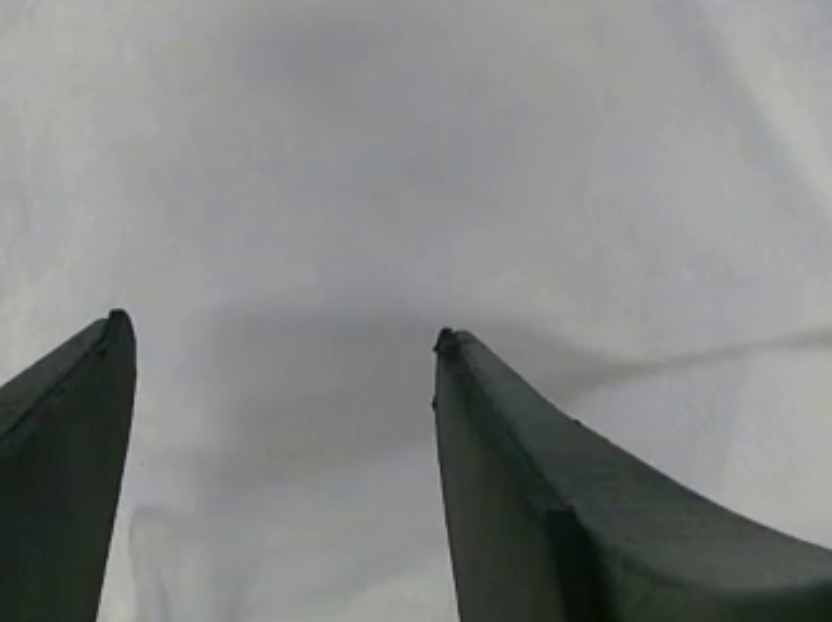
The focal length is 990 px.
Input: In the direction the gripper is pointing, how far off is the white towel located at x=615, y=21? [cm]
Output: 17.6
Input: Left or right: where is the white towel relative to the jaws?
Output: right
